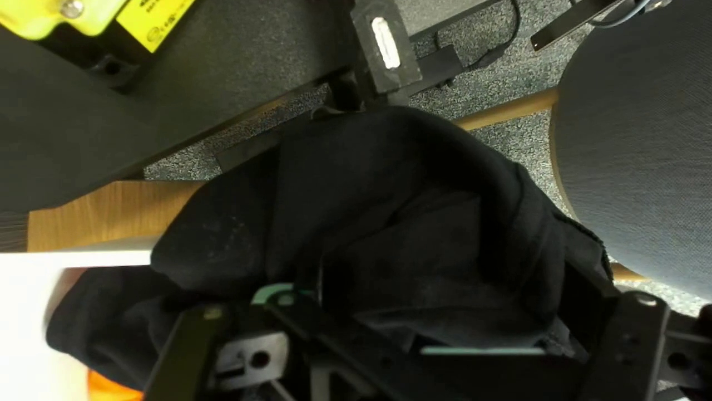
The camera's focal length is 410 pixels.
Any black shirt in view? True or false?
True.
